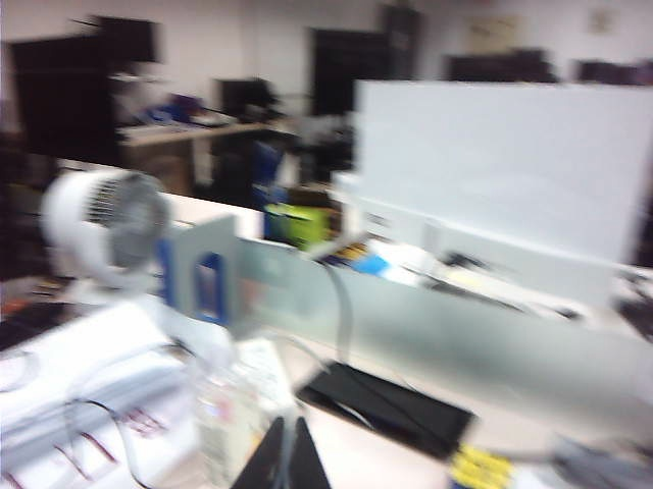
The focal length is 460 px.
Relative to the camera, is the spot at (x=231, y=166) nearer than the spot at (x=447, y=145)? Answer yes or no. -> No
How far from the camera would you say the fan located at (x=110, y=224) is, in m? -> About 0.88 m
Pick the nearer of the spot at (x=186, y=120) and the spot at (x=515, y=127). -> The spot at (x=515, y=127)
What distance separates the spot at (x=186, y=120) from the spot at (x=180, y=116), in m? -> About 0.06 m
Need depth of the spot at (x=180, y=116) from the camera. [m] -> About 3.84 m
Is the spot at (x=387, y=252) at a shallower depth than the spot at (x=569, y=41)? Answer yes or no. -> Yes
